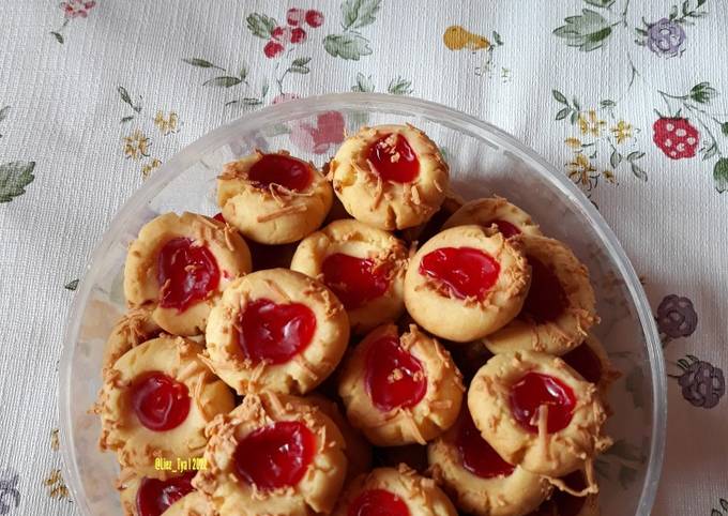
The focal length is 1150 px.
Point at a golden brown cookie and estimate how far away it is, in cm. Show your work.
Location: (276, 333)
Edges: (207, 345), (348, 321)
Apparent size = √((348 - 207)² + (345 - 321)²) = 143 px
True size ≈ 3.7 cm
Depth = focal length × true size / apparent size = 1150 × 3.7 / 143 = 29.8 cm
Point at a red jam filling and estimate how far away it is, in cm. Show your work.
Location: (275, 455)
Edges: (237, 471), (315, 437)
Apparent size = √((315 - 237)² + (471 - 437)²) = 85 px
True size ≈ 2.1 cm
Depth = focal length × true size / apparent size = 1150 × 2.1 / 85 = 28.4 cm
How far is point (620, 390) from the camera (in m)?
0.331
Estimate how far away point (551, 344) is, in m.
0.302
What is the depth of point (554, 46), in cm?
39.1
